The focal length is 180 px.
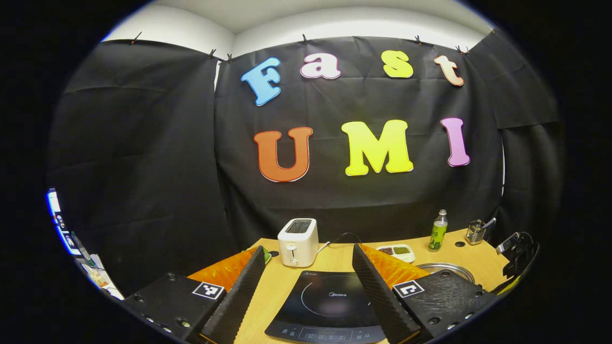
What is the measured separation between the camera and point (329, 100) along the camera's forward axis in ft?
2.63

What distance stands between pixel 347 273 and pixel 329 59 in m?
1.14

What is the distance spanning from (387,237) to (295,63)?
119.4cm

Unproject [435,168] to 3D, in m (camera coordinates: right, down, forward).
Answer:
(0.659, -0.023, 0.713)

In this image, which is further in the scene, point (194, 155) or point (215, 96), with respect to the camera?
point (215, 96)

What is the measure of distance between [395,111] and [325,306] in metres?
0.94

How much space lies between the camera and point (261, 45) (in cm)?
90.8

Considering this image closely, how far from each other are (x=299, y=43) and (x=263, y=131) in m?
0.70

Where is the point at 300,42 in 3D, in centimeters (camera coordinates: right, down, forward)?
(-4.3, -92.0, 81.0)

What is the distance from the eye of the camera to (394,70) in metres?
0.73

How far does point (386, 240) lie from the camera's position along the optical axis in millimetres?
776

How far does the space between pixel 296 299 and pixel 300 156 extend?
677 mm

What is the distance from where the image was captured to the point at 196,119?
2.518 ft

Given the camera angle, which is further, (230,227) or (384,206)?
(230,227)

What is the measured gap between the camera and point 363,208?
2.601 feet

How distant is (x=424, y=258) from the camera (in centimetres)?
48.0

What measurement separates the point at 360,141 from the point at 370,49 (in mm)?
668

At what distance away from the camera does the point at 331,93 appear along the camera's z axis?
2.617ft

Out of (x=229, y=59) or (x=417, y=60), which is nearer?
(x=417, y=60)

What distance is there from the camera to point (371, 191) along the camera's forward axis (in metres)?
0.79

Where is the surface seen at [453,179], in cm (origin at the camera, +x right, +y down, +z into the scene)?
(78.6, 4.6, 69.1)
